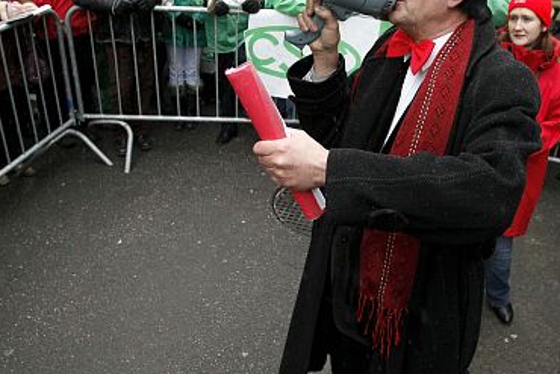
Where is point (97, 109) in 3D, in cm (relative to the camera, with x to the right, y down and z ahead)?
(-161, -71, 514)

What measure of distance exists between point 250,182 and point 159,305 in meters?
1.56

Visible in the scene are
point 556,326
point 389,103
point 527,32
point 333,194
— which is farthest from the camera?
point 556,326

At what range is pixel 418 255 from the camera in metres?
1.57

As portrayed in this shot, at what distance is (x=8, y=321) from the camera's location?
3219 millimetres

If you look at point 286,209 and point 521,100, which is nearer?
point 521,100

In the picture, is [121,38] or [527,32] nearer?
[527,32]

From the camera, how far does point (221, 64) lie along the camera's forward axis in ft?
17.5

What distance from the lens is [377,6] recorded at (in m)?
1.50

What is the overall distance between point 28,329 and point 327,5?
2.50 m

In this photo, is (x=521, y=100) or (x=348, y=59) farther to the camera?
(x=348, y=59)

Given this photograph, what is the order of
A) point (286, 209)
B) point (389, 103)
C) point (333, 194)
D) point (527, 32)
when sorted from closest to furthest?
point (333, 194) < point (389, 103) < point (527, 32) < point (286, 209)

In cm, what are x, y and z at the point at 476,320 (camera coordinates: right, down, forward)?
(62, 42, 174)

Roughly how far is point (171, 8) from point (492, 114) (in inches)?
150

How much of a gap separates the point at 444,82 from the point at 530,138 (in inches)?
10.0

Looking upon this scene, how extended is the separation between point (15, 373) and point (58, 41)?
110 inches

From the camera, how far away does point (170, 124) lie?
5.58 metres

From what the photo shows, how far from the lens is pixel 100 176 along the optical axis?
465 cm

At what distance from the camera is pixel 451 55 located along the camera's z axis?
1.41m

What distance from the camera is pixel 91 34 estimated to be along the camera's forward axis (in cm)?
463

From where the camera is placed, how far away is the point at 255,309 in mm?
3329

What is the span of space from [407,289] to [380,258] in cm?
12

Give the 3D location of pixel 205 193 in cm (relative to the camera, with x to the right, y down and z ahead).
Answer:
(-57, 4, 449)
